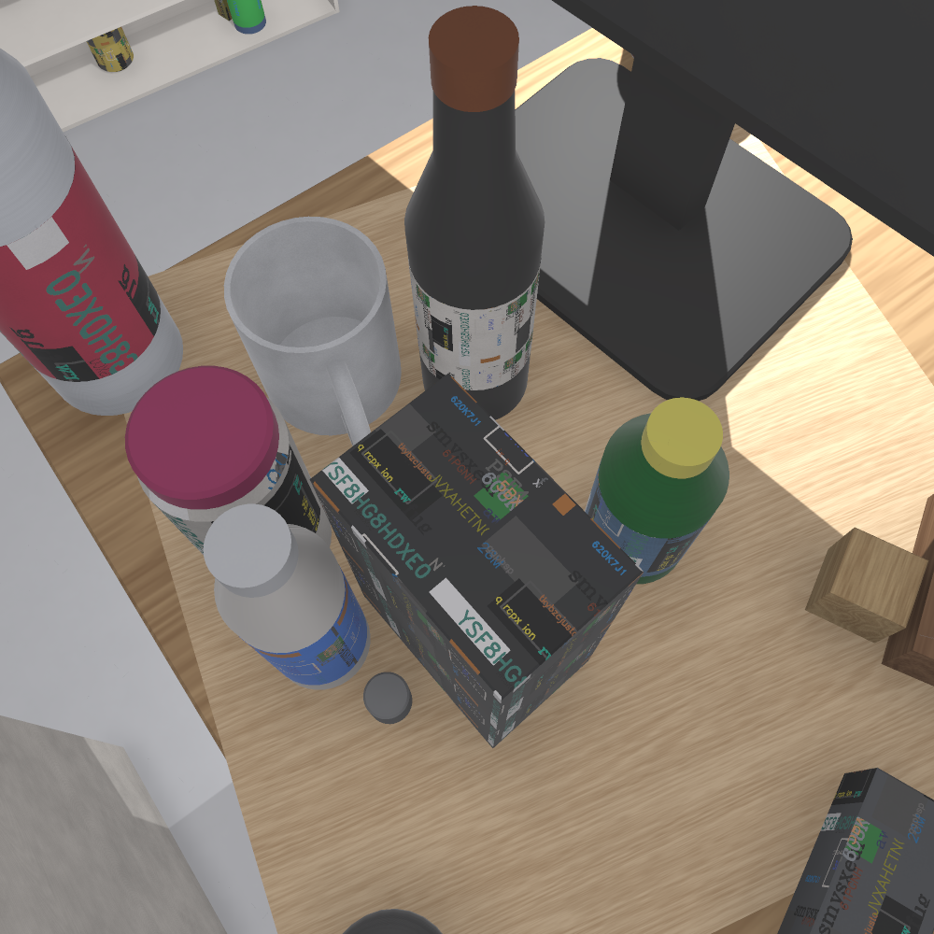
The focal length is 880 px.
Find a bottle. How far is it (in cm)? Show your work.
Pixel: (474, 217)
Endpoints: (408, 205), (543, 218)
Size in pixels = √((543 − 408)² + (218 − 205)²) = 136 px
True size ≈ 5.6 cm
Distance from the camera = focal length × true size / size in pixels = 880 × 5.6 / 136 = 36.2 cm
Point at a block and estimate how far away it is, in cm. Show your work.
Pixel: (867, 586)
Endpoints: (822, 566), (912, 606)
Size in pixels = √((912 − 822)² + (606 − 566)²) = 98 px
True size ≈ 4.5 cm
Distance from the camera = focal length × true size / size in pixels = 880 × 4.5 / 98 = 40.4 cm
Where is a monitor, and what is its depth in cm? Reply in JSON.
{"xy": [752, 233], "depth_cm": 52.9}
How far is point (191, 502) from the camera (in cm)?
33.2
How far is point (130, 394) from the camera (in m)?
0.483
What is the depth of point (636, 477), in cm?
36.7
